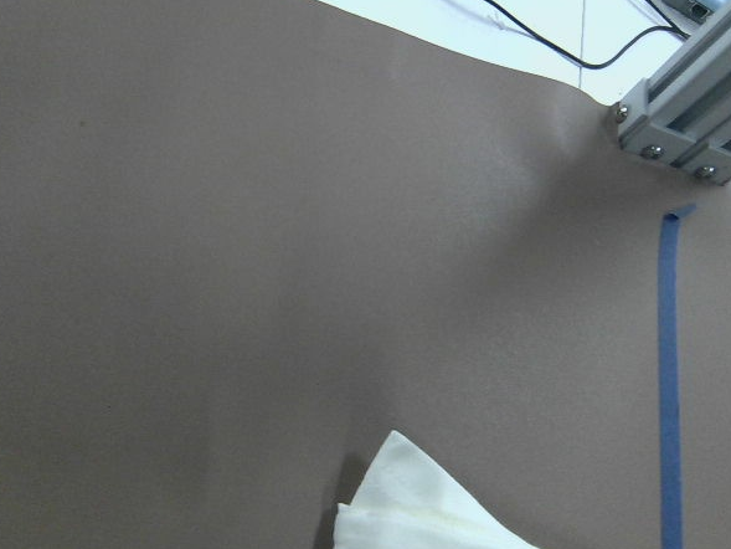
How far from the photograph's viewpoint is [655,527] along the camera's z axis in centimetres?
23.5

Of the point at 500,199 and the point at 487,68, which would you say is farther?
the point at 487,68

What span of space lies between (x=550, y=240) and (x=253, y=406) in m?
0.159

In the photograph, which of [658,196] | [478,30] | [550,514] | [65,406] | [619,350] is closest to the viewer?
[65,406]

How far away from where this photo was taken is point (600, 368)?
0.257 metres

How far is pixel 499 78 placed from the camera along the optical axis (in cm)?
31.0

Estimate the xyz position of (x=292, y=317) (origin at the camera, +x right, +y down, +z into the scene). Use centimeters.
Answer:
(-2.9, 1.7, 22.9)

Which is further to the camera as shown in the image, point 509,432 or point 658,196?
point 658,196

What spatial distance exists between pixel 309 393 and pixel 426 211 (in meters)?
0.100

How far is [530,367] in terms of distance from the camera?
9.77 inches

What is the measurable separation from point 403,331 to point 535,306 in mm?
65

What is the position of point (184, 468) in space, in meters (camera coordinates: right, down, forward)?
(-0.062, 0.067, 0.198)

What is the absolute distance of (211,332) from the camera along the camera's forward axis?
0.219 m

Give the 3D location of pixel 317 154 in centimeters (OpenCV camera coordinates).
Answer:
(-2.2, -5.4, 26.2)

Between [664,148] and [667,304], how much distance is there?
84 millimetres

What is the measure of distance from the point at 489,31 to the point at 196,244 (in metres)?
0.216

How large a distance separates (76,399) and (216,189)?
98 mm

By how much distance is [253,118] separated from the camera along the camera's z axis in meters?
0.261

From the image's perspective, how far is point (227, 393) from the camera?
0.212 meters

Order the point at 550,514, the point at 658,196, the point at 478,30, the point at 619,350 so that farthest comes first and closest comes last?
the point at 478,30 → the point at 658,196 → the point at 619,350 → the point at 550,514

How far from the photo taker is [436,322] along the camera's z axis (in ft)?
0.802

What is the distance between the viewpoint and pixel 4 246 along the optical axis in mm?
211

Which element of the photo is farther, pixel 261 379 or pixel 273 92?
pixel 273 92
